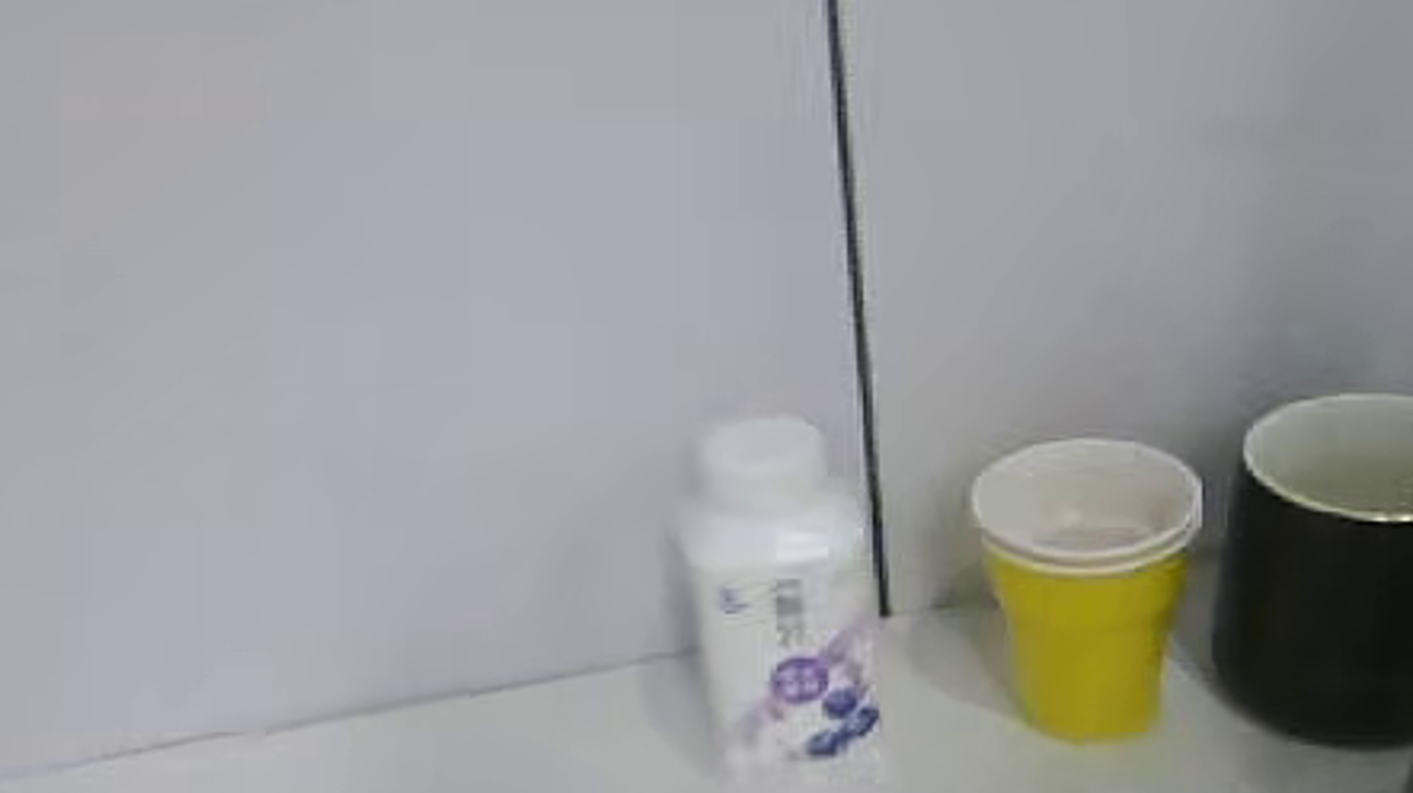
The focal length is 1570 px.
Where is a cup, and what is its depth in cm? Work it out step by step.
Location: (1082, 522)
Endpoints: (1086, 442), (1086, 740)
Size in pixels = 740 - 442 = 298 px
True size ≈ 10.1 cm
Depth = focal length × true size / size in pixels = 1570 × 10.1 / 298 = 53.2 cm
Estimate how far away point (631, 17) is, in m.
0.476
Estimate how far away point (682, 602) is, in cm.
59.6
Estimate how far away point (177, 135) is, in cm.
47.7
